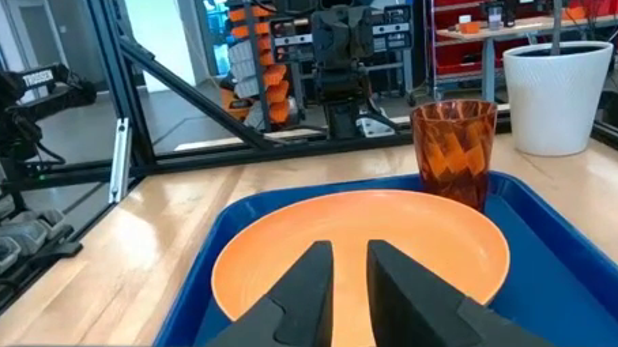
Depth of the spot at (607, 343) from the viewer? Approximately 11.4 inches.
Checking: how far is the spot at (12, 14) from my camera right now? About 173.9 inches from the camera.
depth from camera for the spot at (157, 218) Its depth is about 23.4 inches.
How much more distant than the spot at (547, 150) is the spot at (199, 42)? Roughly 181.7 inches farther from the camera.
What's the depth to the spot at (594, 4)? 111.6 inches from the camera.
